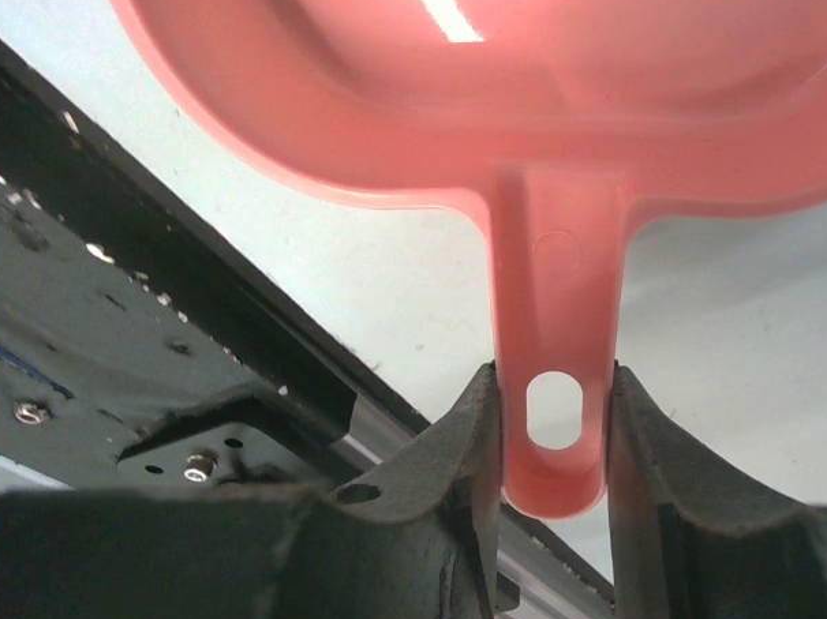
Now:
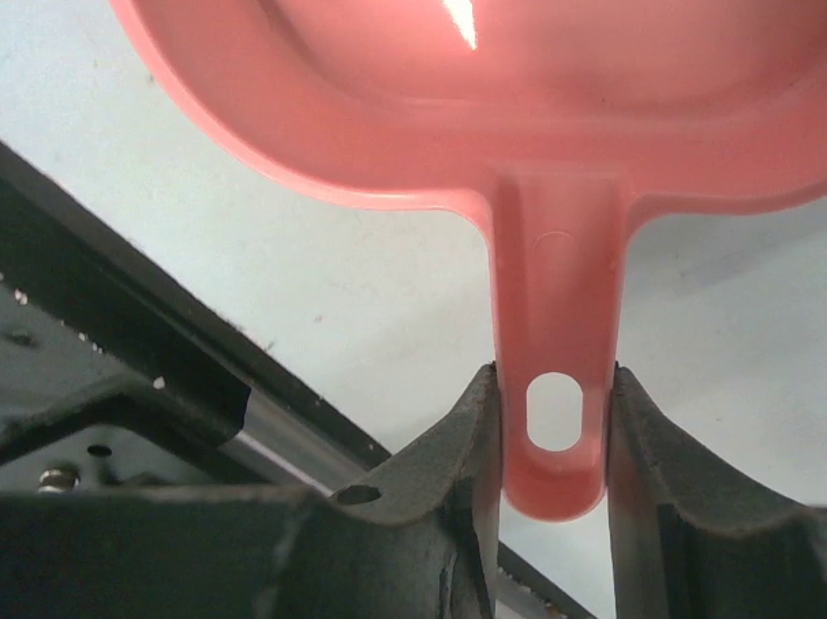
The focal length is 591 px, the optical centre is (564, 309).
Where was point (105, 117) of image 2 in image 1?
[257, 180]
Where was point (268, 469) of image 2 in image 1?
[365, 466]
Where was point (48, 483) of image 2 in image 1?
[193, 465]
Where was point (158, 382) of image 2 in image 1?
[283, 389]
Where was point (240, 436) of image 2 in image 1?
[346, 438]
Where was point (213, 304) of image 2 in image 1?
[332, 330]
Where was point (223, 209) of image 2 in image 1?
[346, 254]
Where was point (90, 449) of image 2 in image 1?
[226, 441]
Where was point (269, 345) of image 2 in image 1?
[376, 366]
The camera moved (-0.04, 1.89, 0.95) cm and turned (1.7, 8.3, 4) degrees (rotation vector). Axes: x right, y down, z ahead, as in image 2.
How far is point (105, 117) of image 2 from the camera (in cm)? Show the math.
In image 1: (257, 180)
Lens distortion: small
With the camera's turn undone = (257, 180) rotated by (-1.7, -8.3, -4) degrees = (132, 214)
Parallax in y = 214 − 117 = 97 px
Pixels from centre = 214 − 309 = -95 px
Depth = (focal length × move down − pixels from centre × move ahead) / parallax = (591 × 1.89 − (-95) × 0.95) / 97 = (1116.99 − (-90.25)) / 97 = 1207.24 / 97 = 12.4 cm
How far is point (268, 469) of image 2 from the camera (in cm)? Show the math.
In image 1: (365, 466)
Lens distortion: small
With the camera's turn undone = (365, 466) rotated by (-1.7, -8.3, -4) degrees = (275, 513)
Parallax in y = 513 − 469 = 44 px
Pixels from centre = 513 − 309 = 204 px
Depth = (focal length × move down − pixels from centre × move ahead) / parallax = (591 × 1.89 − 204 × 0.95) / 44 = (1116.99 − 193.8) / 44 = 923.19 / 44 = 21.0 cm
